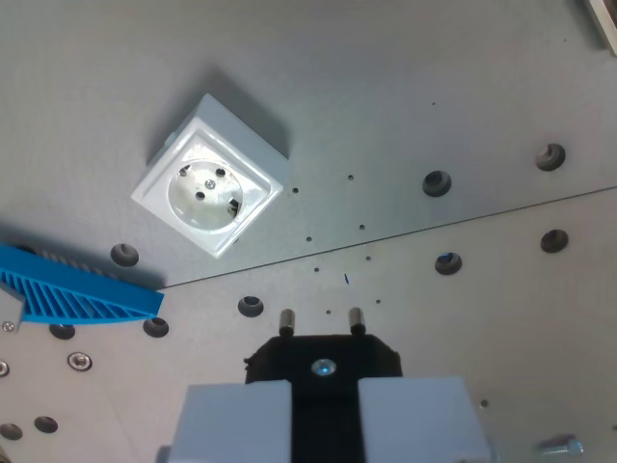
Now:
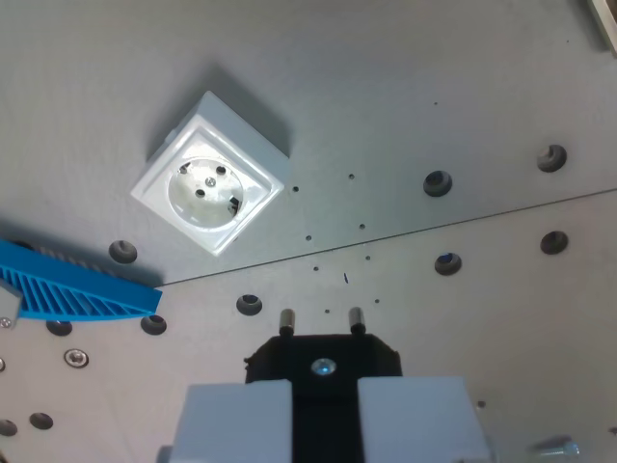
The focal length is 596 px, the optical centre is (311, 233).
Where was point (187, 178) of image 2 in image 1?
[187, 181]
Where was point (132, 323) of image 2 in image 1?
[134, 326]
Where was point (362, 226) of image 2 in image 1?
[361, 226]
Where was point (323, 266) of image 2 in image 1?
[324, 267]
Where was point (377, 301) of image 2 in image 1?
[378, 301]
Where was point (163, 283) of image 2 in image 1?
[165, 285]
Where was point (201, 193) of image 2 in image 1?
[201, 195]
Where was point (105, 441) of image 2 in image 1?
[109, 443]
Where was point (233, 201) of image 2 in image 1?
[233, 203]
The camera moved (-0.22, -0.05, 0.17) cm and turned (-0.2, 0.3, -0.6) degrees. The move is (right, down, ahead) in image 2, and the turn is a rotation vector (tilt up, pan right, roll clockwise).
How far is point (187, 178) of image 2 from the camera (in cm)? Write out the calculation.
Same point in image 1: (187, 181)
Lens distortion: small
With the camera's turn undone = (187, 181) rotated by (0.2, -0.3, 0.6) degrees = (184, 178)
Shift in x = 184 - 187 = -3 px, too small to triangulate
Depth by eye ≈ 32.7 cm
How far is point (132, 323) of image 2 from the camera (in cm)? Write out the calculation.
Same point in image 1: (134, 326)
Lens distortion: small
With the camera's turn undone = (134, 326) rotated by (0.2, -0.3, 0.6) degrees = (130, 322)
Shift in x = 130 - 132 = -2 px, too small to triangulate
Depth by eye ≈ 41.9 cm
